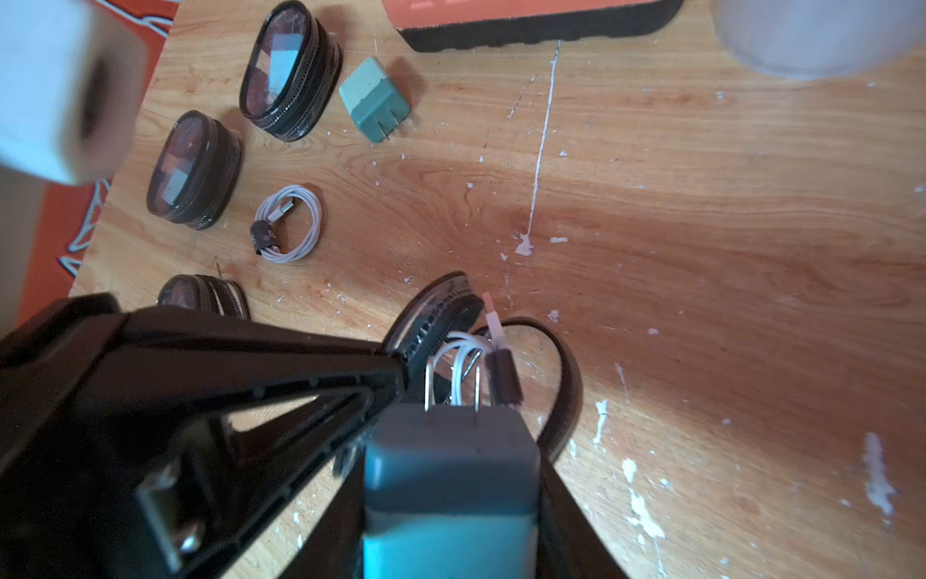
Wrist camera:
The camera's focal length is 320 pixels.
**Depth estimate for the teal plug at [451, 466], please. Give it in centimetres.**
7.4 cm

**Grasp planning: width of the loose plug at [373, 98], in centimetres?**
4.0 cm

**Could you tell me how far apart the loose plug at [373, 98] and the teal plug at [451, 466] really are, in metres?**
0.242 m

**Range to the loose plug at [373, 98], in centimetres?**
24.0 cm

